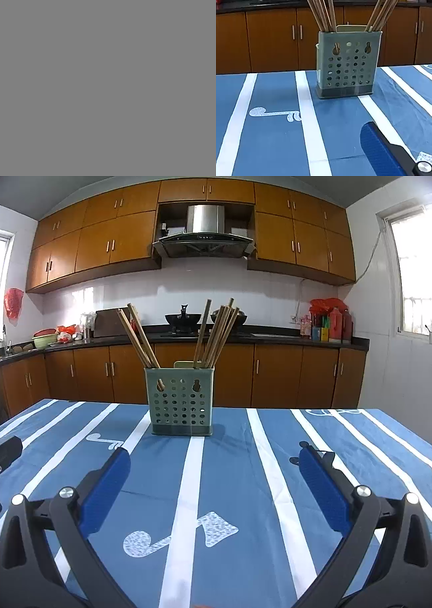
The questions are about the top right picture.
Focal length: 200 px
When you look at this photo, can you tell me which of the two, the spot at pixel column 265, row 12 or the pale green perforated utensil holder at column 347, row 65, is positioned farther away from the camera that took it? The spot at pixel column 265, row 12
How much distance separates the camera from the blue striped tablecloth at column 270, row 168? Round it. Around 26 cm
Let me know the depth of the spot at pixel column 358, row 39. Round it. Around 39 cm
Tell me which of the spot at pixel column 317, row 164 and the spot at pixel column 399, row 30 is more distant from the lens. The spot at pixel column 399, row 30
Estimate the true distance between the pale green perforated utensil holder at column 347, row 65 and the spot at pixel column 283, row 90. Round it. Around 16 cm
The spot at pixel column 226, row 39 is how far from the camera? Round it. Around 137 cm
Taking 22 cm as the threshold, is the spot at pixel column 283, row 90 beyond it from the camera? Yes
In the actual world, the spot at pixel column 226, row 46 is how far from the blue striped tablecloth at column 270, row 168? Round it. Around 138 cm
